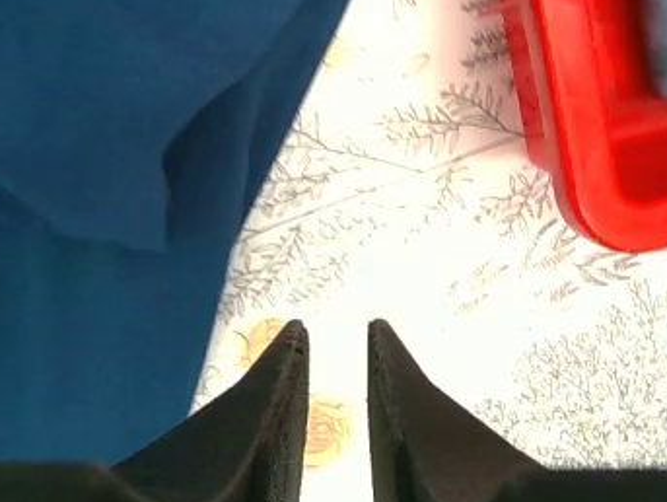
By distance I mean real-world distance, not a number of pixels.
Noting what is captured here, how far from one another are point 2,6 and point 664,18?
212 mm

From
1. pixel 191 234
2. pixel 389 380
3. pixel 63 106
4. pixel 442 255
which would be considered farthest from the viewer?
pixel 442 255

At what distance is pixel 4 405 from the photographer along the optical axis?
0.261 m

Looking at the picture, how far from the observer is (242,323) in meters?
0.278

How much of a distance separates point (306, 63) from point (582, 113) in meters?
0.098

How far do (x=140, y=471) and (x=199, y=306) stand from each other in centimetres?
18.8

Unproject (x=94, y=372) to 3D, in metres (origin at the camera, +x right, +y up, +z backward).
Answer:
(-0.082, -0.042, -0.263)

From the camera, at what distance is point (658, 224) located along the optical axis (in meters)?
0.207

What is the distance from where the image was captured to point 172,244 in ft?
0.846

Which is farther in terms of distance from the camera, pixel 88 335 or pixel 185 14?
pixel 88 335

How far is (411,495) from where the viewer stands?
6.9cm

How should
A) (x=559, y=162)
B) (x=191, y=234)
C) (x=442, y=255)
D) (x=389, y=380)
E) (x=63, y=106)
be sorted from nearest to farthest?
(x=389, y=380) < (x=559, y=162) < (x=63, y=106) < (x=191, y=234) < (x=442, y=255)

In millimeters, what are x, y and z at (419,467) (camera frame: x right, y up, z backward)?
(9, -22, -79)

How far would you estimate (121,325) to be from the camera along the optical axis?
0.262m

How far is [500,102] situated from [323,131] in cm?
6.5

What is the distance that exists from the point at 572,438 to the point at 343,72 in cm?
17.0

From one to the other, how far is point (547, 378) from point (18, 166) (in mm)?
206

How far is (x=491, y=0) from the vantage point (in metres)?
0.267

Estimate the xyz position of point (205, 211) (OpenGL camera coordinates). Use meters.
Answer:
(-0.043, 0.013, -0.258)

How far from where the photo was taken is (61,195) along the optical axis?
0.780ft

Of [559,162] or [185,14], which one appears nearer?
[559,162]

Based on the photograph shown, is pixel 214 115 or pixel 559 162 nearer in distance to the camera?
pixel 559 162

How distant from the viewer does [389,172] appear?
10.80 inches
